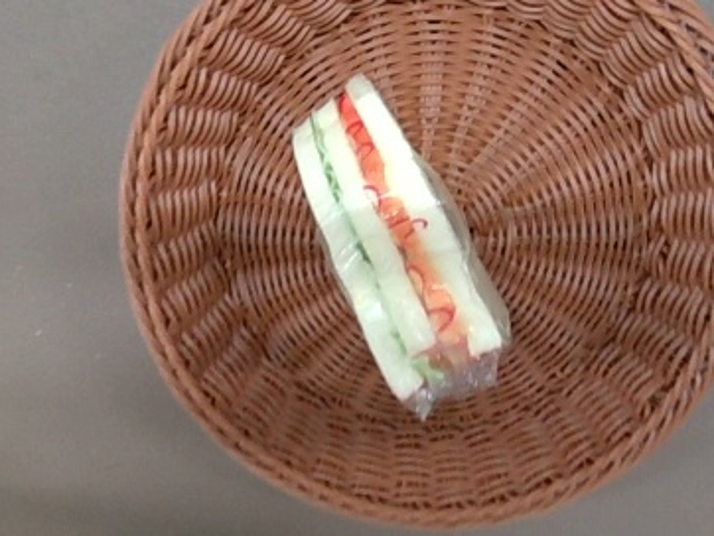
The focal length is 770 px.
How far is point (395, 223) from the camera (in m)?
0.309
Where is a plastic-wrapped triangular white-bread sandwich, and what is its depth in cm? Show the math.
Pixel: (428, 308)
Edges: (335, 273), (458, 214)
Size in pixels = sqrt((458 - 335)^2 + (273 - 214)^2) = 136 px
Real size: about 5.5 cm
Depth = focal length * real size / size in pixels = 770 * 5.5 / 136 = 31.1 cm
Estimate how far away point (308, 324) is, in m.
0.412
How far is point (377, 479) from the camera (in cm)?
41.2
